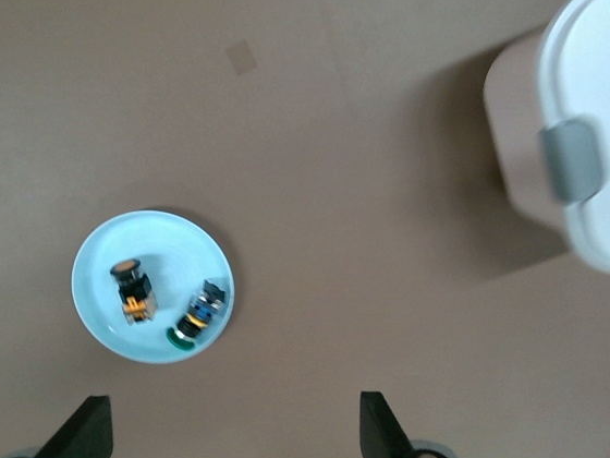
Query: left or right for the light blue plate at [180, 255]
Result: left
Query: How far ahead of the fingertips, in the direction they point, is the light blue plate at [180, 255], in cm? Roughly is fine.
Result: 33 centimetres
